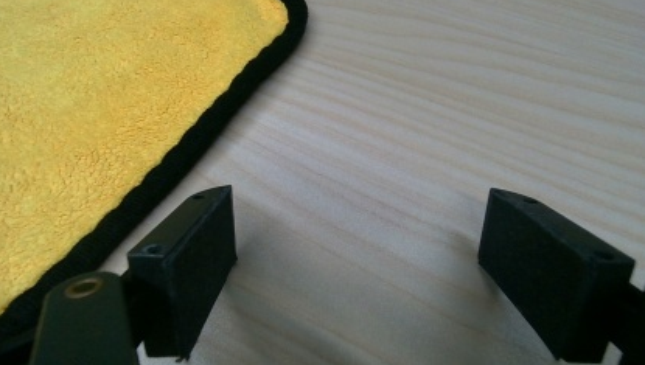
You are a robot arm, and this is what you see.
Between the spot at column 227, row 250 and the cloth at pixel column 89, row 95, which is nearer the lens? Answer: the spot at column 227, row 250
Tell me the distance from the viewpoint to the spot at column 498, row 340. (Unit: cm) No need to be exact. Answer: around 9 centimetres
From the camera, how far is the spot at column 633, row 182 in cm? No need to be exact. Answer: around 12 centimetres
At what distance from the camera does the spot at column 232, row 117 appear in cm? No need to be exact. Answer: around 13 centimetres
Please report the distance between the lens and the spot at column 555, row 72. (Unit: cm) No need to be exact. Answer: around 14 centimetres
